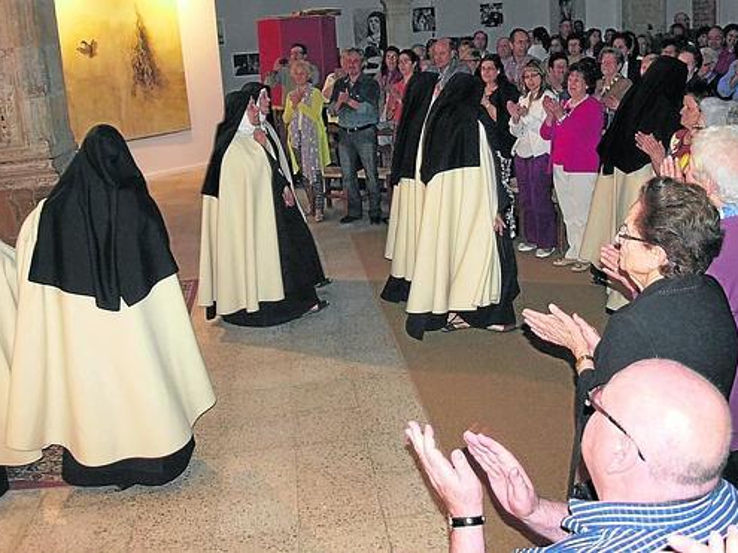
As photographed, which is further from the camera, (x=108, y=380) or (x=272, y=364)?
(x=272, y=364)

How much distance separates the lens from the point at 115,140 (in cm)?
441

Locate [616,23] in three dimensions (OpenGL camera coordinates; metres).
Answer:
(4.68, 4.80, -17.73)

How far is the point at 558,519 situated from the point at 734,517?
0.61m

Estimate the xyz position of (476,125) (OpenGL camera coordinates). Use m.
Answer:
(0.72, 1.01, -6.31)

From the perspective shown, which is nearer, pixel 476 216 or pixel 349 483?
pixel 349 483

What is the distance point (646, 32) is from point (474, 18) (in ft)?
12.3

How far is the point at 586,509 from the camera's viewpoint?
1907mm

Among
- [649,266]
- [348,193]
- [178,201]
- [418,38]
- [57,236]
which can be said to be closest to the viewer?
[649,266]

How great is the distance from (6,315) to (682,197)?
325 centimetres

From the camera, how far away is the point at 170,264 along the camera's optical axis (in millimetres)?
4522

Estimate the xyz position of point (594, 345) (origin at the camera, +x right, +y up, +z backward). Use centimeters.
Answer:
(73, -22, -303)

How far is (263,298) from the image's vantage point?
7.01m

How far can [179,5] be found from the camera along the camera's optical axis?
14055mm

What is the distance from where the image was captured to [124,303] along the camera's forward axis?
4388 mm

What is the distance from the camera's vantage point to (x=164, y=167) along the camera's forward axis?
14.8 metres

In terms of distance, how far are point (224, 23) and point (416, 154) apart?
12202mm

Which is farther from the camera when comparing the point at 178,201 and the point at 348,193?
the point at 178,201

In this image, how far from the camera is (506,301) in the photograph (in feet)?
21.7

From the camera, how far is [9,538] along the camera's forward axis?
4307 mm

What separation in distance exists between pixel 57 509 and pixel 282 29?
9.67 meters

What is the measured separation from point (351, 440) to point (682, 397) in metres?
3.40

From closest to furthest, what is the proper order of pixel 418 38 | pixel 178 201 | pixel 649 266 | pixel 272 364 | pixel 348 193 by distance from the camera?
pixel 649 266 < pixel 272 364 < pixel 348 193 < pixel 178 201 < pixel 418 38
